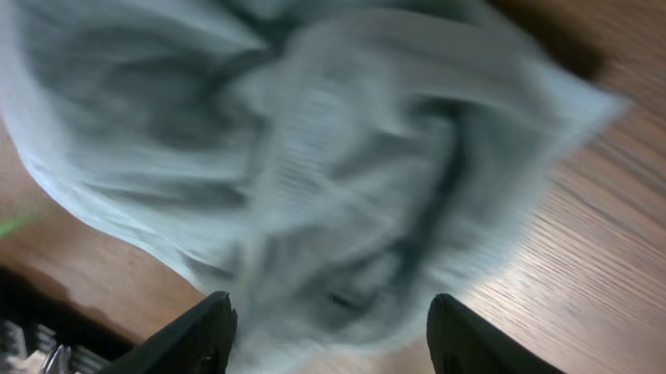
Input: Can you tell me which is farther away, the point at (178, 63) or the point at (222, 281)?
Output: Looks like the point at (222, 281).
Input: what is distance of the point at (568, 245) to the camera
Measure in centimetres.
Output: I'd say 15.1 cm.
Input: Please report the distance between the lens and the point at (460, 163). Measure in centimetres.
Output: Roughly 13.1 cm from the viewpoint.
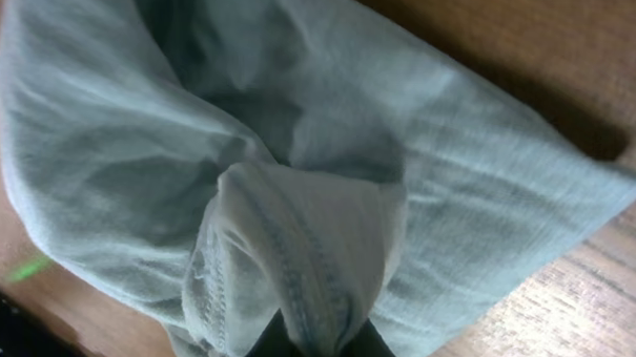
Input: what is distance of the point at (62, 165) to the camera
Measure in centimetres.
Output: I'd say 11.2 cm.
Input: Please report the distance between the lens and the point at (522, 55). Measure in centimetres.
Output: Roughly 10.3 cm from the viewpoint.
